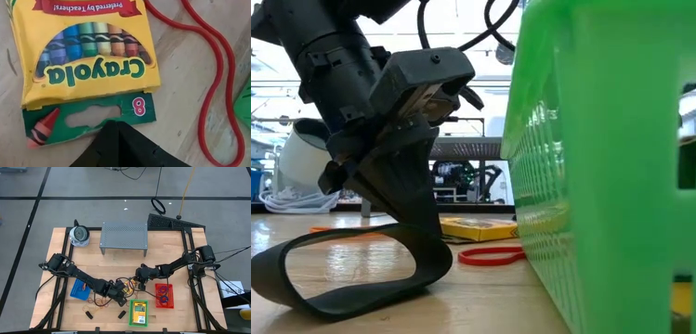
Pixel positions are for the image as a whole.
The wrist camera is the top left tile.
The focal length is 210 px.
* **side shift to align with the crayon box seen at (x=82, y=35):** 0.7 inches to the left
